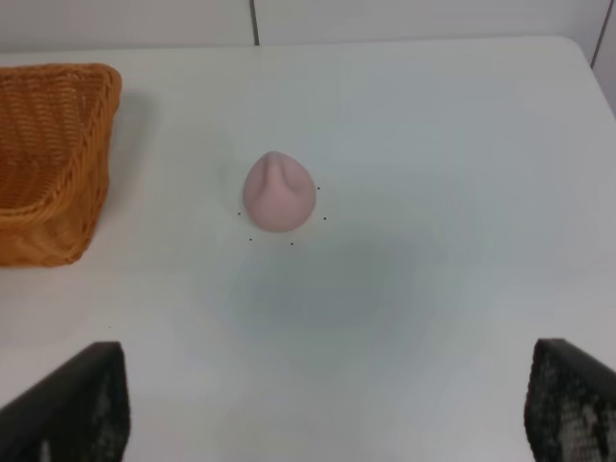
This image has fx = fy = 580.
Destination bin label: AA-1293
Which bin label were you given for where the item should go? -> The item should go to the bin labelled AA-1293.
Which has the larger depth value, the peach near <279, 192> or the spot at <166, 394>? -> The peach near <279, 192> is further.
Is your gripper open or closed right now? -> My gripper is open, with its two dark fingers wide apart.
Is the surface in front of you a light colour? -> Yes, it is.
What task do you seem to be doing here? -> I seem to be about to pick up the pink object from the white table, perhaps to put it in the brown basket.
